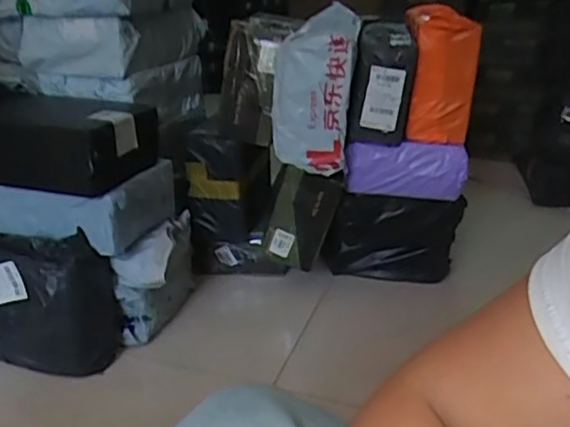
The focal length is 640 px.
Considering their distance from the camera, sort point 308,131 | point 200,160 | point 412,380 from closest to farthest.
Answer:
point 412,380 → point 308,131 → point 200,160

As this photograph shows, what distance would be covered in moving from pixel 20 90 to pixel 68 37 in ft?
0.611

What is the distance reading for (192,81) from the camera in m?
1.660

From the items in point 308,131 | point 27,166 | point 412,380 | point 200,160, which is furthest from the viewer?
point 200,160

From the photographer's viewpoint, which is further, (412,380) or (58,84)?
(58,84)

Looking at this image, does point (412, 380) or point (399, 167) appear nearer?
point (412, 380)

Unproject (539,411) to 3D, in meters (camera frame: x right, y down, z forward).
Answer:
(0.117, 0.091, 0.295)

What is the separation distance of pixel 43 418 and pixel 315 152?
2.474 ft

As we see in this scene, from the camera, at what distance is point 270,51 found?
137.1 centimetres

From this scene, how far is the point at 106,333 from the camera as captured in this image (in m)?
1.270

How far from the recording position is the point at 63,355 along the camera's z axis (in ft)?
3.994

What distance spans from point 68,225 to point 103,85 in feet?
1.066

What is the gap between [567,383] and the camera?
11.13 inches

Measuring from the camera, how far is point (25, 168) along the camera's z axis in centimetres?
116.0

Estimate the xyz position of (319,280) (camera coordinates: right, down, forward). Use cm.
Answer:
(9.1, 17.6, 168.6)

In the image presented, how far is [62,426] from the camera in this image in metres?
1.203

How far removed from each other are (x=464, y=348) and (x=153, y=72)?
1242 mm

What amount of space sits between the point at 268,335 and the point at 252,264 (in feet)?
0.595

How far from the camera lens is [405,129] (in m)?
1.405

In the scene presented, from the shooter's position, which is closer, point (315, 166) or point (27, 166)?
point (27, 166)

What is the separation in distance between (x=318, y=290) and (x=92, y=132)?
0.790 metres

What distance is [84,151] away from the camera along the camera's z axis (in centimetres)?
108.7

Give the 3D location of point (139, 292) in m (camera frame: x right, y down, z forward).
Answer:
(-0.298, 0.161, 1.295)
